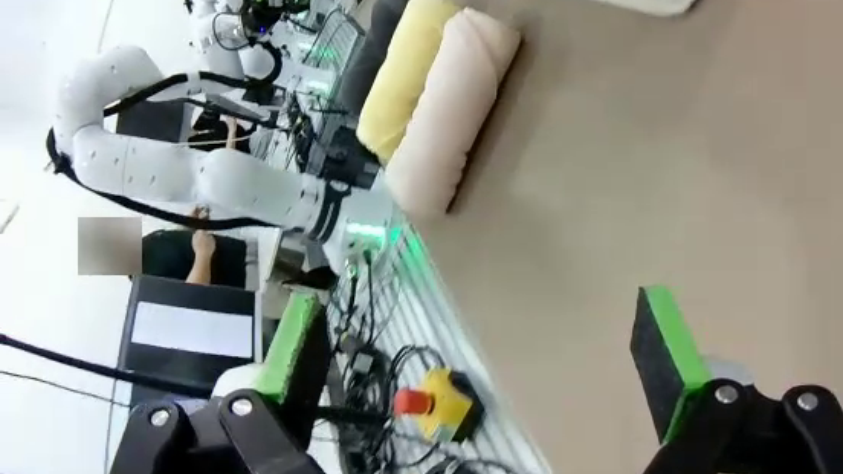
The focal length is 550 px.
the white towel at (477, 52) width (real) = 66 millimeters
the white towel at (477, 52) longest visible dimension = 213 millimeters
